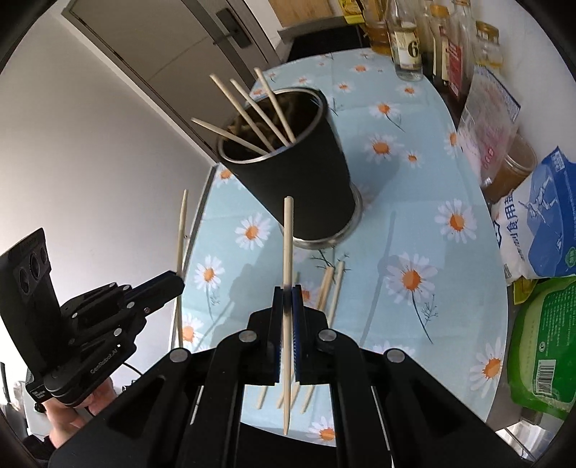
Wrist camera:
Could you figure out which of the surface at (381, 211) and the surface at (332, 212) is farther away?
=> surface at (381, 211)
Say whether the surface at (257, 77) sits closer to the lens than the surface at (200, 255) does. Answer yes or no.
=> no
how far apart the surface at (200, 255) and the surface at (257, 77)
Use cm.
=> 121.5
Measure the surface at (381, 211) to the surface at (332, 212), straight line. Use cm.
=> 8.3
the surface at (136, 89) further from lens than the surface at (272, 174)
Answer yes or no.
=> yes
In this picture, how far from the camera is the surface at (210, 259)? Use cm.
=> 35.2
